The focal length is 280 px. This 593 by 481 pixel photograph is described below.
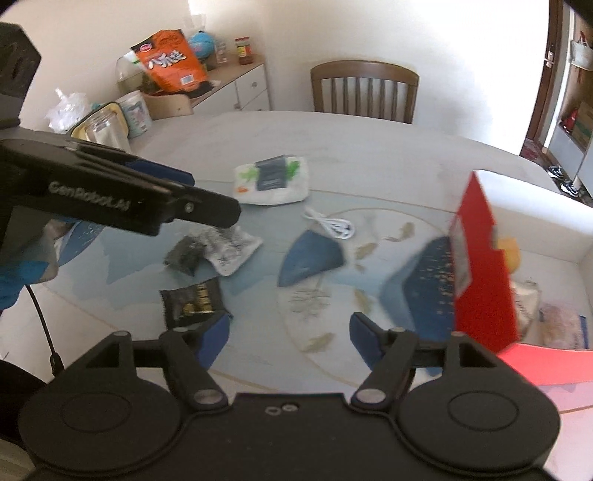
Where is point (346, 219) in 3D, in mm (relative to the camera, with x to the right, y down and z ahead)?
(75, -46, 365)

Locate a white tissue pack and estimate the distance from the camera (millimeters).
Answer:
[272, 180], 383 millimeters

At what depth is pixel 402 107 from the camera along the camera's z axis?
39.03 inches

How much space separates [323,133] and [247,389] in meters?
0.485

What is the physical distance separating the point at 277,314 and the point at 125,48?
1.034 metres

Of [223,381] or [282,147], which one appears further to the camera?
[282,147]

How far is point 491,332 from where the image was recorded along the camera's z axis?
0.559ft

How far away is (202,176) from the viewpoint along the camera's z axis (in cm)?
46.9

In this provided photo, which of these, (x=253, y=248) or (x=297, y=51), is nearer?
(x=253, y=248)

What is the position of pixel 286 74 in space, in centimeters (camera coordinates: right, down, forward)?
(-1.9, -82.1, 107.4)

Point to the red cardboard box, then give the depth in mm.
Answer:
(482,281), 208 mm

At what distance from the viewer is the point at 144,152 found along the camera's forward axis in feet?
1.917

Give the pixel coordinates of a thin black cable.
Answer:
(43,326)

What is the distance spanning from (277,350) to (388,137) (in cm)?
46.4

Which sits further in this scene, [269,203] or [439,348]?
[269,203]

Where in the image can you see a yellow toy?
[510,252]

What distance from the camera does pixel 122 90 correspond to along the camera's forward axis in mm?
678

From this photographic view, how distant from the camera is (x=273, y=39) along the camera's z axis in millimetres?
947

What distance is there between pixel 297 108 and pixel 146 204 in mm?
1304

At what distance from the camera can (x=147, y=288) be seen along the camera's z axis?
321 millimetres

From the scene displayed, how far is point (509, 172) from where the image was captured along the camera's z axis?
0.416m
